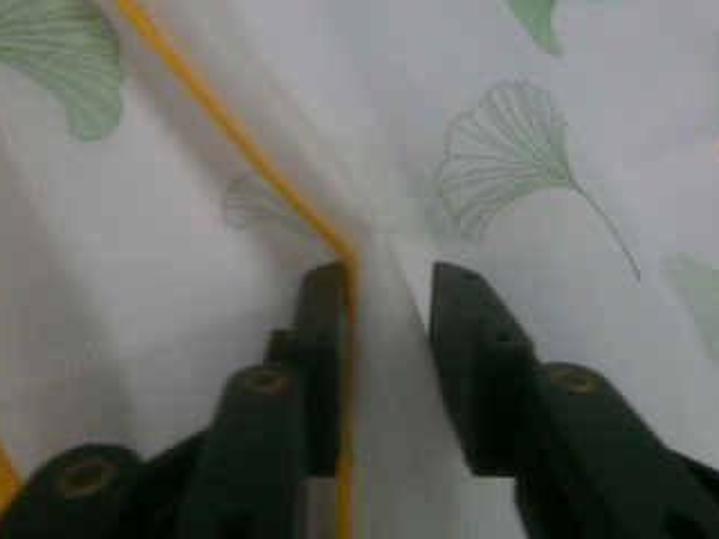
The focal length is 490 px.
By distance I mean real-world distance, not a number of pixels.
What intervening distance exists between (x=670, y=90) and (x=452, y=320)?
0.15 metres

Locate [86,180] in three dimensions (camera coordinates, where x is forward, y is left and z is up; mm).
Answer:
(98, 56, 18)

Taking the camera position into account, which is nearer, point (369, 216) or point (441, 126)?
point (369, 216)

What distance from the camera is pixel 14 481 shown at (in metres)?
0.07

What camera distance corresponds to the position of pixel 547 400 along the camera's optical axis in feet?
0.21

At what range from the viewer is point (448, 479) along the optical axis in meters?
0.09

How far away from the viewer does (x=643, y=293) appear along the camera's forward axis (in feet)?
0.49

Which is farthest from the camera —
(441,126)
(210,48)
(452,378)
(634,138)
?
(634,138)

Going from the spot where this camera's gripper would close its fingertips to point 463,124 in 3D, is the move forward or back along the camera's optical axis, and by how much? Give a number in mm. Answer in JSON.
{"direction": "forward", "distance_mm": 26}

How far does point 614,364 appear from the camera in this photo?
13.8 centimetres

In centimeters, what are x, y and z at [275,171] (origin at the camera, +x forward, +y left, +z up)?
(9.4, 1.6, 1.9)

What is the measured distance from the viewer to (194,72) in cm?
11.1

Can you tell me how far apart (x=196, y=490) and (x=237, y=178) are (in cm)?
7.5

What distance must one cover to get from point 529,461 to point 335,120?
9.0 cm

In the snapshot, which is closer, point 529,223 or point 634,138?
point 529,223

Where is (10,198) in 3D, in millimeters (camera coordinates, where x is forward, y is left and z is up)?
(92, 68, 14)

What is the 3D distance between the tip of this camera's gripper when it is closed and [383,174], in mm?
33

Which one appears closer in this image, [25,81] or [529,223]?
[25,81]

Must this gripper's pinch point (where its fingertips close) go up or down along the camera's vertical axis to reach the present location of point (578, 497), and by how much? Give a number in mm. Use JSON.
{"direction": "down", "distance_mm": 18}

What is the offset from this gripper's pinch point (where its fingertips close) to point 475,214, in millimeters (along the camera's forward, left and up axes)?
(20, -26, 21)

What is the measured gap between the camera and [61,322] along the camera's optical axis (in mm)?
91

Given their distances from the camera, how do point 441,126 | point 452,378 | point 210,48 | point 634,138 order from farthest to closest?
point 634,138 > point 441,126 > point 210,48 > point 452,378

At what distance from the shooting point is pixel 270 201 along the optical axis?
0.10 meters

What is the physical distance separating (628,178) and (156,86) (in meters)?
0.14

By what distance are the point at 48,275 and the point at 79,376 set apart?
0.02 metres

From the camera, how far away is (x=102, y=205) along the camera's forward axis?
0.10 meters

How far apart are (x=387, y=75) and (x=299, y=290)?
0.07m
